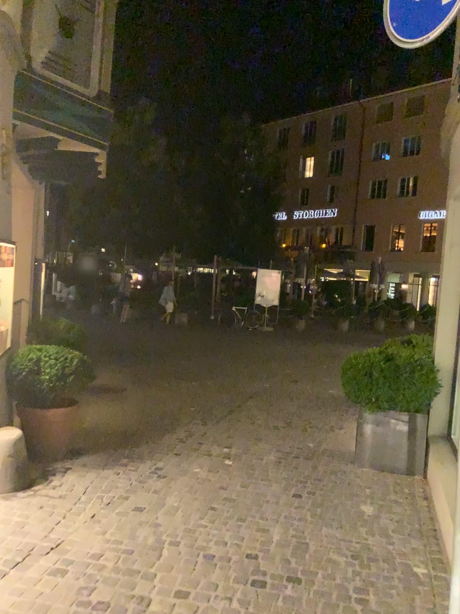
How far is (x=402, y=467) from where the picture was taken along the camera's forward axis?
471 cm

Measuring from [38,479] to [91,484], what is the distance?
1.43 ft

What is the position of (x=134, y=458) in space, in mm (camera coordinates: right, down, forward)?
(-865, 1436, 4660)

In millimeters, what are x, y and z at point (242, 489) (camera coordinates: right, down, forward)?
(102, 1501, 4066)

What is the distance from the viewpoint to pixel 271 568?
293cm

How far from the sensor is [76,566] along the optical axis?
2.85 meters

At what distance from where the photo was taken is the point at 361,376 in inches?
194

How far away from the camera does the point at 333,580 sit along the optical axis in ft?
9.37

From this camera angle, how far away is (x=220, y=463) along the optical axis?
15.2ft

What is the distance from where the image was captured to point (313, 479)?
14.3 feet

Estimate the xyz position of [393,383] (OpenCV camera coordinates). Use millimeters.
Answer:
(1493, 760, 4664)

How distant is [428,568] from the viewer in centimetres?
304

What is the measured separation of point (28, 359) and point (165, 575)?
234 cm

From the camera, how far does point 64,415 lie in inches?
179

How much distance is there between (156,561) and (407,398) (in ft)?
8.69
